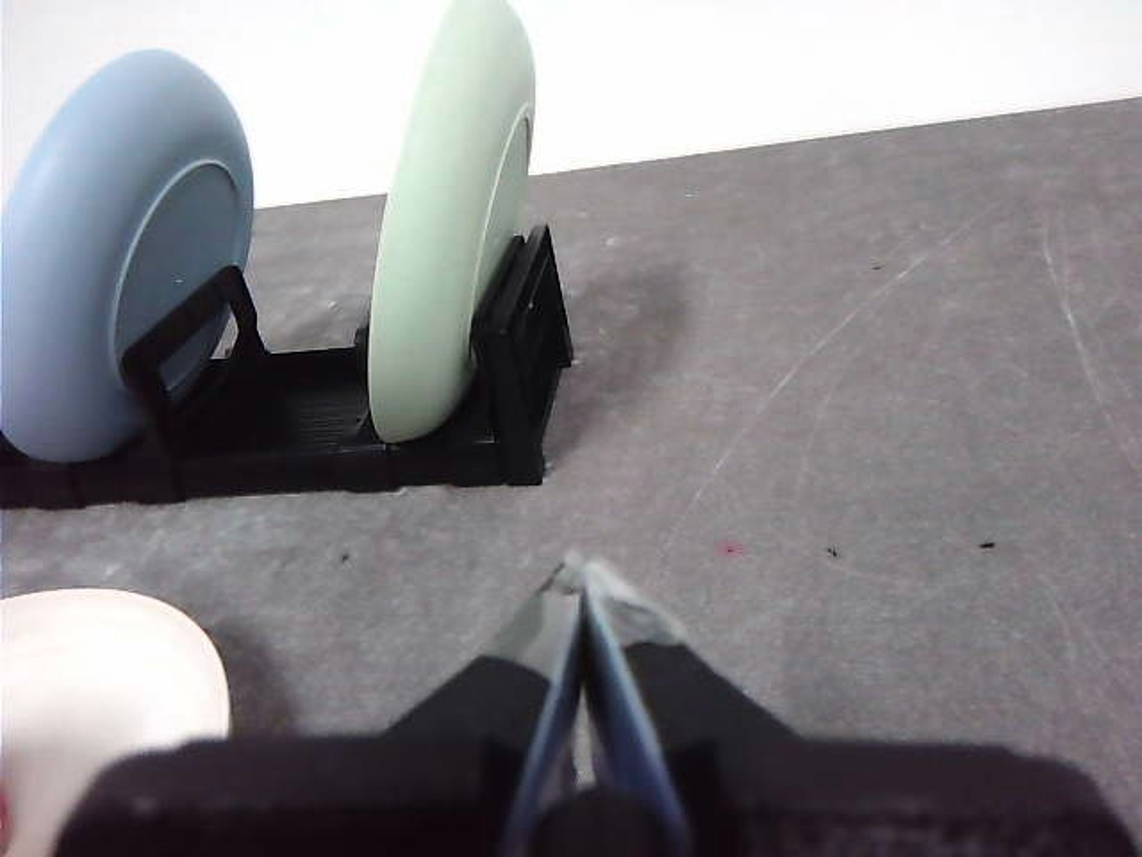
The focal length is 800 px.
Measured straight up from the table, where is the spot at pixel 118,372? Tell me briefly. Measured up from the table, the spot at pixel 118,372 is at 73 mm.
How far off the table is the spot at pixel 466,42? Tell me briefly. Relative to the table, the height of the spot at pixel 466,42 is 178 mm.
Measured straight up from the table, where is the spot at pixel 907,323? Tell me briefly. Relative to the table, the height of the spot at pixel 907,323 is 0 mm.
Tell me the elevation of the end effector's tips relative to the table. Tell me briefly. The fingertips are 121 mm off the table.
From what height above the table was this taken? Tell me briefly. The camera is 216 mm above the table.
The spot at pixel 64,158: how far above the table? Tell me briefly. The spot at pixel 64,158 is 164 mm above the table.
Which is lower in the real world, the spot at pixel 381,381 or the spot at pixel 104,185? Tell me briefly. The one that's lower is the spot at pixel 381,381.
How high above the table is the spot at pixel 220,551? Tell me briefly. Measured up from the table, the spot at pixel 220,551 is at 0 mm.
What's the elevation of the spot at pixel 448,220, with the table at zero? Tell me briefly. Measured up from the table, the spot at pixel 448,220 is at 128 mm.
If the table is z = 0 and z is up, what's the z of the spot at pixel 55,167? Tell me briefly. Measured up from the table, the spot at pixel 55,167 is at 163 mm.
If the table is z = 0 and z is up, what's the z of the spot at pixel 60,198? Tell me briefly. Measured up from the table, the spot at pixel 60,198 is at 152 mm.
